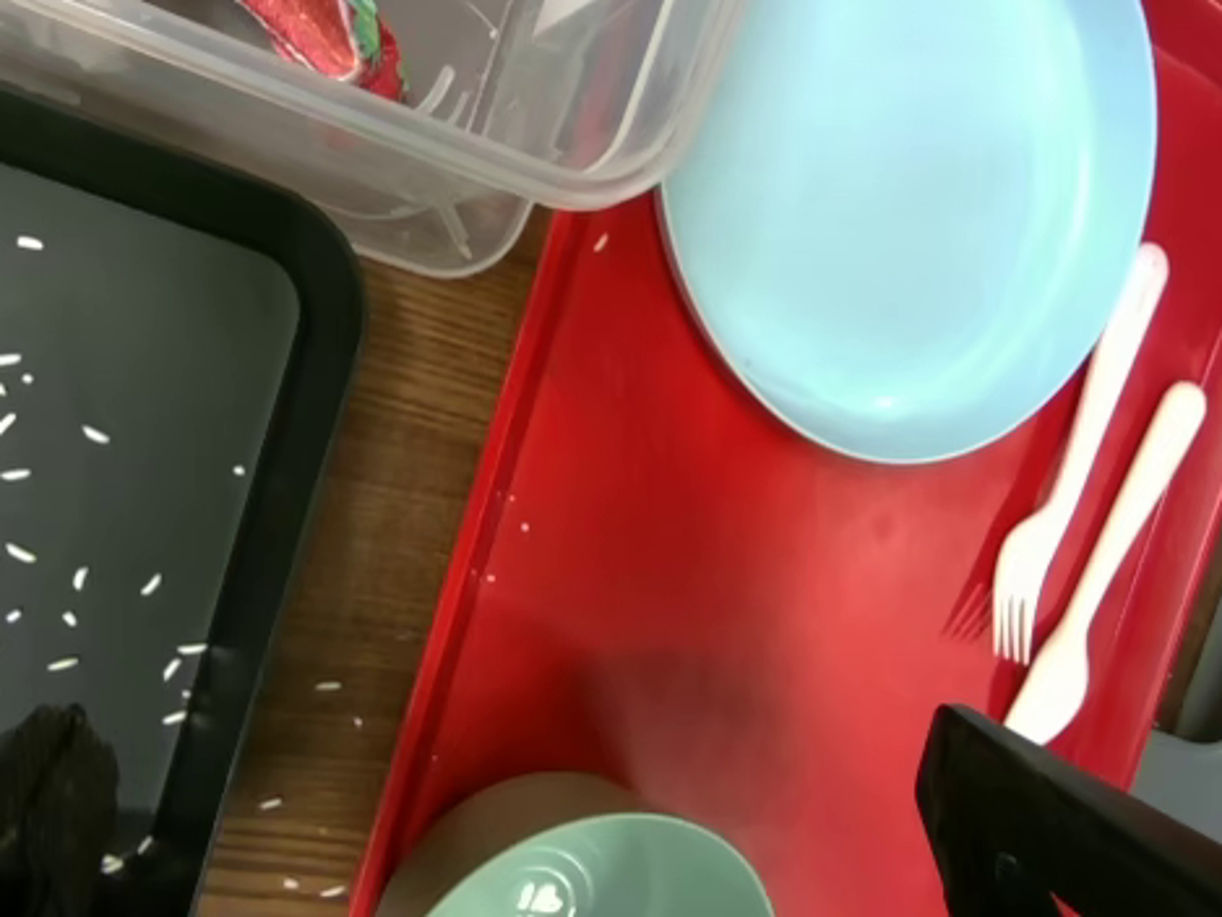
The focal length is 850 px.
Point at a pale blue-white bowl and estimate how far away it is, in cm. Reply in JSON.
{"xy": [908, 196], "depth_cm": 27.0}
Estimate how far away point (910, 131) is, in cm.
26.7
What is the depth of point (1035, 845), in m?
0.07
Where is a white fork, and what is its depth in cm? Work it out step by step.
Pixel: (1033, 540)
Opposite edges: (998, 652), (1145, 246)
Size in the image = sqrt((1145 - 998)^2 + (652 - 246)^2) = 432 px
Actual size: about 15.6 cm
Distance = focal length * actual size / size in the image = 850 * 15.6 / 432 = 30.7 cm
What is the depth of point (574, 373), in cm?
24.2
